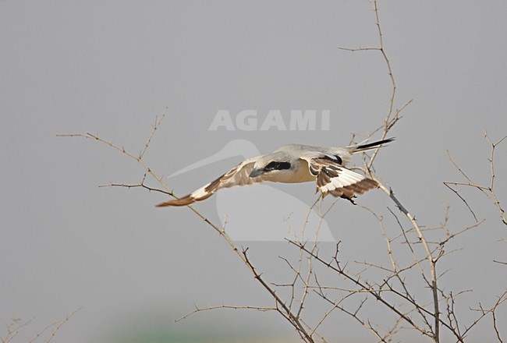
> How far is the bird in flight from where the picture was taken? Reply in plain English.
It's 121 cm away.
